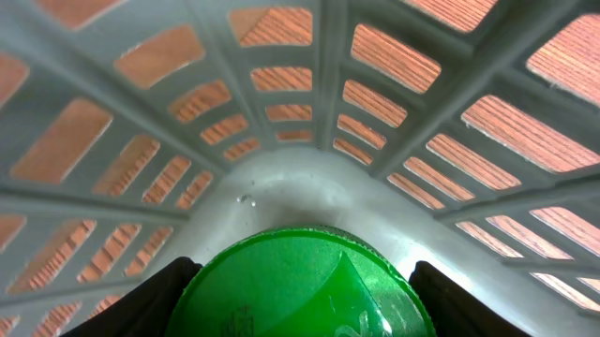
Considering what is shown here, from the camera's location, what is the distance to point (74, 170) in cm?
8.2

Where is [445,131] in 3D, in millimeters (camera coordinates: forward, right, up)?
(80, 38, 10)

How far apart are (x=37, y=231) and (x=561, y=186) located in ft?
0.438

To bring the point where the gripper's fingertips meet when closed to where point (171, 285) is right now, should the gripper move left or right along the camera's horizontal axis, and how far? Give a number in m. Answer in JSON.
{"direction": "left", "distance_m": 0.029}

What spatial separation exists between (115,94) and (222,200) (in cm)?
8.5

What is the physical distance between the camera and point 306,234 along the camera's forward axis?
0.228 ft

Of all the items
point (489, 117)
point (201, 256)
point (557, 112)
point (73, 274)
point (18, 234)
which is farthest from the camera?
point (489, 117)

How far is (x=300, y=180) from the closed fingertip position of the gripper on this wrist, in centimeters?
6.7

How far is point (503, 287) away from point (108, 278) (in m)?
0.174

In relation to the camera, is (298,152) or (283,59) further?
(298,152)

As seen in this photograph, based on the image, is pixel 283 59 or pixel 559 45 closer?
pixel 283 59

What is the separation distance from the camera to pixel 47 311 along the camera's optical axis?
0.339ft

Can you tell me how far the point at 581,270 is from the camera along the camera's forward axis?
9.8cm

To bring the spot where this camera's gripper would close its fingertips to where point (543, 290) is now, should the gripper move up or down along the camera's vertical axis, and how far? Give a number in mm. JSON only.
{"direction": "down", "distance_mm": 19}

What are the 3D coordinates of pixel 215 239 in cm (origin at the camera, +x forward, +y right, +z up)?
(15.4, -4.3, -3.5)

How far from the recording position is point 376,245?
0.150 m

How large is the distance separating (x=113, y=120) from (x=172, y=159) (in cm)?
3.5

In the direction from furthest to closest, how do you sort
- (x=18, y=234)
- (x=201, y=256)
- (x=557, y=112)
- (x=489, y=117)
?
1. (x=489, y=117)
2. (x=201, y=256)
3. (x=18, y=234)
4. (x=557, y=112)

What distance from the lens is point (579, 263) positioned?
0.096m

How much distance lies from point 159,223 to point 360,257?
99 mm

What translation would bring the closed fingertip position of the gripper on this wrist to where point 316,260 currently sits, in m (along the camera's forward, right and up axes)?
(-0.027, 0.004, 0.013)

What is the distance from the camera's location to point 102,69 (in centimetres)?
7.0

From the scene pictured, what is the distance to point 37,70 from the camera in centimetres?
6.0

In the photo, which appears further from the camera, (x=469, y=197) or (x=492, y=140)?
(x=469, y=197)

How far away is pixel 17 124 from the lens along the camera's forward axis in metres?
0.063

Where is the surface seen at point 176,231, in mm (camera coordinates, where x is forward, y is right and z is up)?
(146, -60, -30)

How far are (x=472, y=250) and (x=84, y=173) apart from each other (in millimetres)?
156
